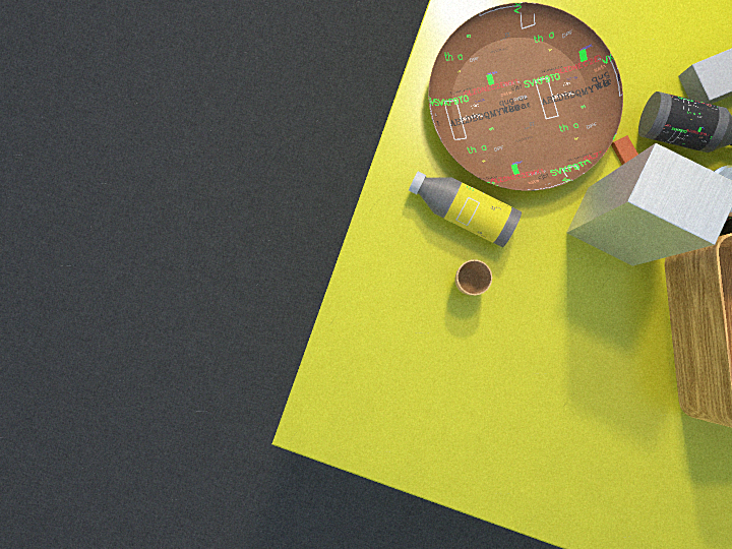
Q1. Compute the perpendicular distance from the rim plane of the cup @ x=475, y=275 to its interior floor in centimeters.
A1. 4.9 cm

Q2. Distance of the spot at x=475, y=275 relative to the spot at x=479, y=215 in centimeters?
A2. 9.2 cm

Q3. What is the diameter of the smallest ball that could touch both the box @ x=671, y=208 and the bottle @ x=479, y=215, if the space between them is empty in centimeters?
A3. 7.7 cm

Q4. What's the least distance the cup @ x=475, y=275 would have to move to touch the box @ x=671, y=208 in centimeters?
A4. 13.5 cm

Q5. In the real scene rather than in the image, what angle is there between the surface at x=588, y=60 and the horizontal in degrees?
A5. 31°

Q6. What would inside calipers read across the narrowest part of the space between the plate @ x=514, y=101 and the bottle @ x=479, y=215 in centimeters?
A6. 1.6 cm

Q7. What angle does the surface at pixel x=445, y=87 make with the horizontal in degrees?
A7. 29°

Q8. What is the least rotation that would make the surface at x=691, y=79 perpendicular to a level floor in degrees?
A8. 0°

